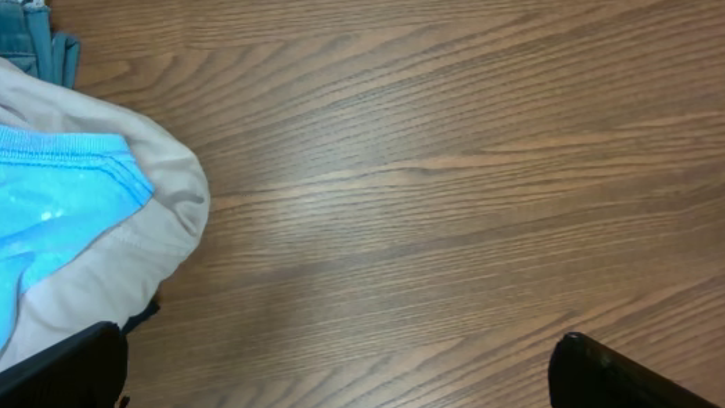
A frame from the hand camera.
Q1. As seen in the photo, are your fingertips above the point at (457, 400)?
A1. Yes.

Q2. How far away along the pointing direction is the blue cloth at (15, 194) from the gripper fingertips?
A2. About 144 millimeters.

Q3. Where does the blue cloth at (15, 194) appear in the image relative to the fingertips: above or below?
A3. Above.

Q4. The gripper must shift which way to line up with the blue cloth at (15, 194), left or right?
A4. Left.

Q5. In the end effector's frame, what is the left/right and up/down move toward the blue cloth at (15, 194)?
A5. 176 millimeters left / 37 millimeters down.

